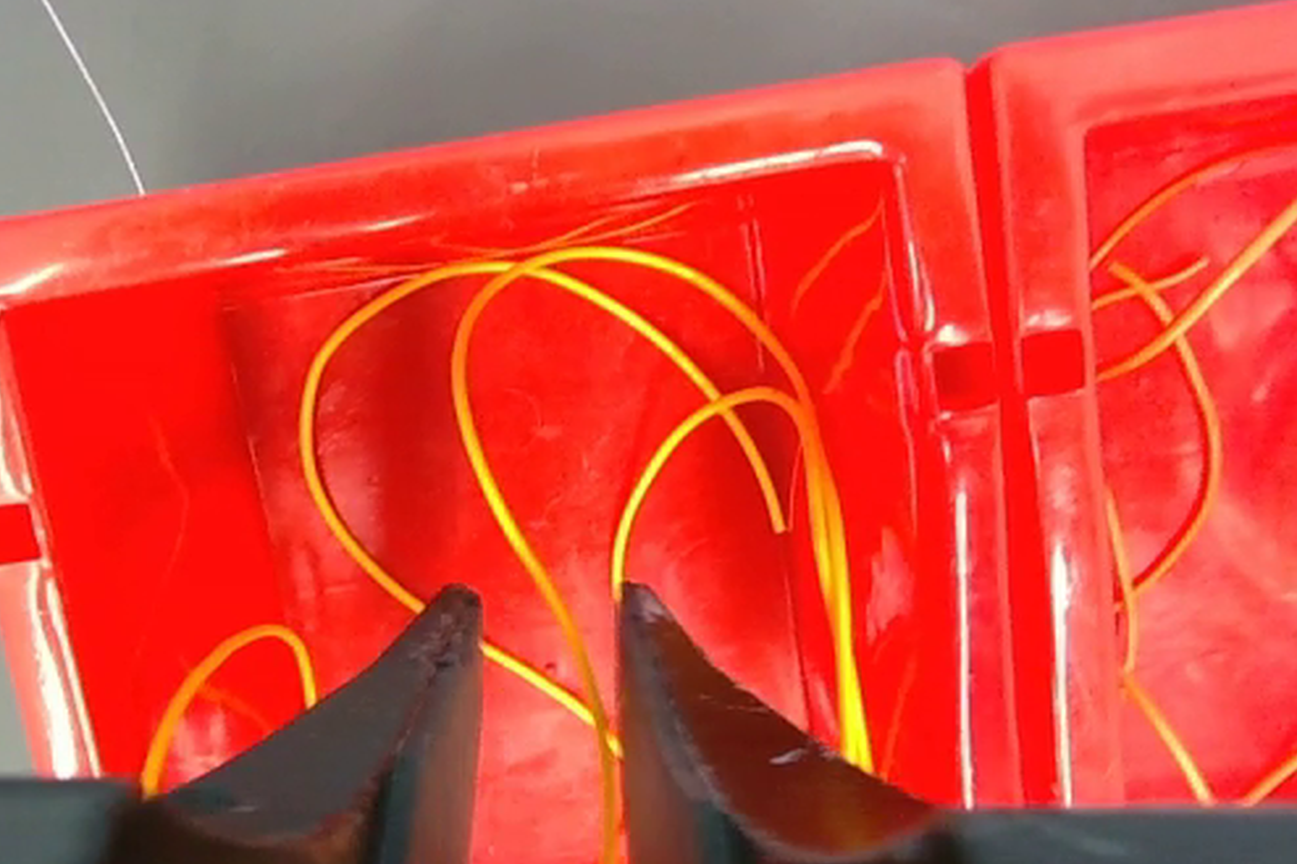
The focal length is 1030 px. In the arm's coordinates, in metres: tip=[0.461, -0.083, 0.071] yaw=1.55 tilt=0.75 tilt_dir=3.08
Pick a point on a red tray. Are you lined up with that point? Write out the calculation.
Red tray: pixel (124, 345)
Spot straight below the gripper: (539, 546)
Offset right in the image ≈ -0.058 m
Offset up in the image ≈ 0.039 m
Image right, in the arm's axes = (cos(yaw), sin(yaw)) = (cos(1.55), sin(1.55)) = (0.021, 1.000)
Image up, in the arm's axes = (-sin(yaw), cos(yaw)) = (-1.000, 0.021)
Move = offset right * image right + offset up * image up = -0.058 * (0.021, 1.000) + 0.039 * (-1.000, 0.021) = (-0.040, -0.057) m
New position = tip + move = (0.461, -0.083) + (-0.040, -0.057) = (0.421, -0.140) m
Length of the move = sqrt((-0.040)^2 + (-0.057)^2) = 0.070 m
Lined up (within 0.02 m)? 0.070 >= 0.02, so no
